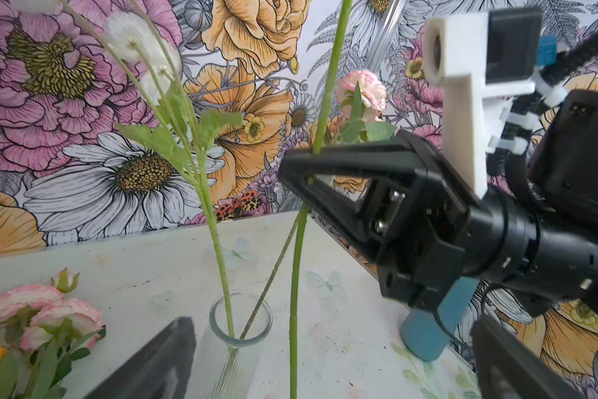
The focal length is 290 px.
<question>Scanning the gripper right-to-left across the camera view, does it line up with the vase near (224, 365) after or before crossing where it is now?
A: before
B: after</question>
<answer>B</answer>
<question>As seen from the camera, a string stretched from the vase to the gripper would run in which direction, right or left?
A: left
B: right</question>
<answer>B</answer>
